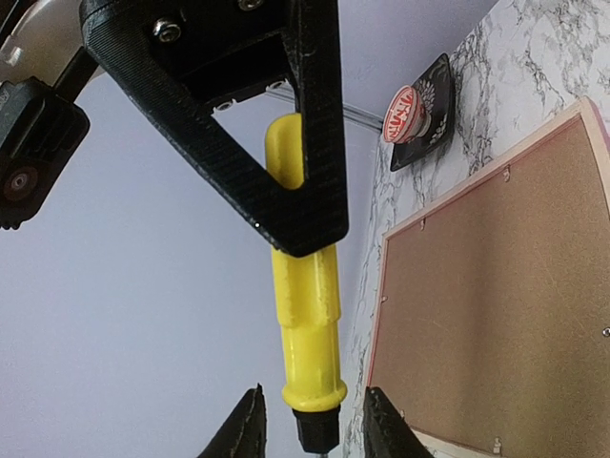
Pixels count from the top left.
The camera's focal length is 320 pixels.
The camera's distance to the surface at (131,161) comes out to 65 cm.
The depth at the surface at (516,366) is 24 cm.
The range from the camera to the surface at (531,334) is 23 cm.
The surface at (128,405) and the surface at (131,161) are 54 cm apart.
